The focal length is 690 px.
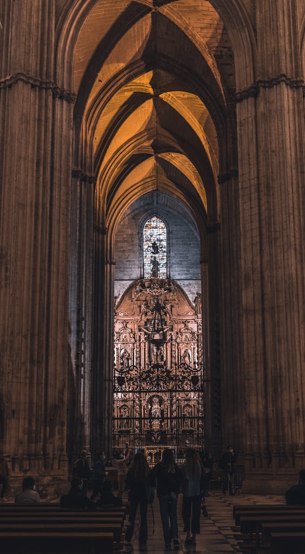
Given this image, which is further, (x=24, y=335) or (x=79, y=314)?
(x=79, y=314)

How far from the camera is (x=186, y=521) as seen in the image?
8992mm

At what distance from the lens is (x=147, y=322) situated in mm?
39406

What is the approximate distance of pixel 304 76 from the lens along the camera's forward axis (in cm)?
1700

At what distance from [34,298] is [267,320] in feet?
17.1

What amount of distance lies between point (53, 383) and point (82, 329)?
8.68 metres

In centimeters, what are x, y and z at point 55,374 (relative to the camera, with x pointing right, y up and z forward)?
(-214, -215, 1523)

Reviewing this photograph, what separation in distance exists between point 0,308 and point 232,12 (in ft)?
32.1

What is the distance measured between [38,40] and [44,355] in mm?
7512

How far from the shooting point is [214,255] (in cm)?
3098

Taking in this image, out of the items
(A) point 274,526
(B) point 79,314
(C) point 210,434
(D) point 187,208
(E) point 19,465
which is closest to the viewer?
(A) point 274,526

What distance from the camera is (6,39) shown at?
16469 mm

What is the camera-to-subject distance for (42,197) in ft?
51.5

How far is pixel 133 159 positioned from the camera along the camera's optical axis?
36.3m

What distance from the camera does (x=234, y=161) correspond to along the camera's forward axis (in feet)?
80.2

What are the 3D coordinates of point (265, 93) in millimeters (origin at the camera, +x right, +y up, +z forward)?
(2757, 4455, 16703)

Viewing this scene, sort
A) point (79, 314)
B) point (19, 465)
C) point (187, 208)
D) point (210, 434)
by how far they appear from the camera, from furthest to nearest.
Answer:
point (187, 208) > point (210, 434) > point (79, 314) > point (19, 465)

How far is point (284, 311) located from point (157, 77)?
54.2 ft

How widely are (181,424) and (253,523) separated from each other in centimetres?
3073

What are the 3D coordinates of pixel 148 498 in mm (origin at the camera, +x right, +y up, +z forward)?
(-53, -2869, 8891)

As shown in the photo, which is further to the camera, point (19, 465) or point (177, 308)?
point (177, 308)

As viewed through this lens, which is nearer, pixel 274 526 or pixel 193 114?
pixel 274 526

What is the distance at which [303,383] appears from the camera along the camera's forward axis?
15039mm
